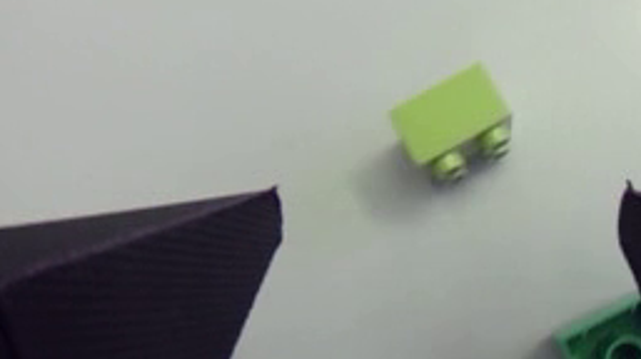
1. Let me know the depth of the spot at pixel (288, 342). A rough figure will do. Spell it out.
one hundred ninety-five millimetres
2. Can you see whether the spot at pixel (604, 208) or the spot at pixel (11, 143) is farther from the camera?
the spot at pixel (11, 143)
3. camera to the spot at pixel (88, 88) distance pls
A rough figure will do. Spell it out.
two hundred forty millimetres
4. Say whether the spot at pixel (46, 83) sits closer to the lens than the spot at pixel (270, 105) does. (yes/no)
no
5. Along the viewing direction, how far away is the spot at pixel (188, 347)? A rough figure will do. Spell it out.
eighty-seven millimetres
